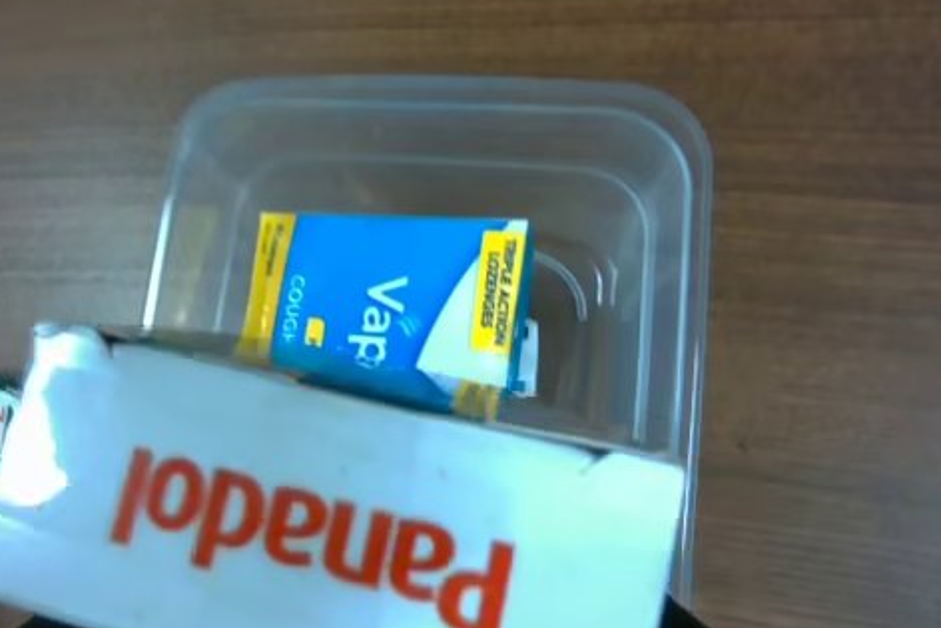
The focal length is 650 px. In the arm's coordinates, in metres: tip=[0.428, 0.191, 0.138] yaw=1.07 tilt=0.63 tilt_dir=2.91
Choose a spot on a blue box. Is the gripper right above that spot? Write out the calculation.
Blue box: pixel (385, 314)
Going straight down, the gripper lands at: (377, 538)
Error right in the image ≈ -0.013 m
Error up in the image ≈ 0.044 m
Image right, in the arm's axes = (cos(yaw), sin(yaw)) = (cos(1.07), sin(1.07)) = (0.480, 0.877)
Image up, in the arm's axes = (-sin(yaw), cos(yaw)) = (-0.877, 0.480)
Move = error right · image right + error up · image up = -0.013 · (0.480, 0.877) + 0.044 · (-0.877, 0.480) = (-0.045, 0.010) m
New position = tip + move = (0.428, 0.191) + (-0.045, 0.010) = (0.383, 0.201) m
Length of the move = √((-0.045)² + 0.010²) = 0.046 m
Lined up (within 0.02 m)? 0.046 ≥ 0.02, so no
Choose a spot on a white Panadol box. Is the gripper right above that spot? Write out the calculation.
White Panadol box: pixel (325, 513)
Going straight down, the gripper lands at: (377, 538)
Error right in the image ≈ 0.004 m
Error up in the image ≈ 0.009 m
Image right, in the arm's axes = (cos(yaw), sin(yaw)) = (cos(1.07), sin(1.07)) = (0.480, 0.877)
Image up, in the arm's axes = (-sin(yaw), cos(yaw)) = (-0.877, 0.480)
Move = error right · image right + error up · image up = 0.004 · (0.480, 0.877) + 0.009 · (-0.877, 0.480) = (-0.006, 0.008) m
New position = tip + move = (0.428, 0.191) + (-0.006, 0.008) = (0.422, 0.199) m
Length of the move = √((-0.006)² + 0.008²) = 0.010 m
Lined up (within 0.02 m)? 0.010 < 0.02, so yes
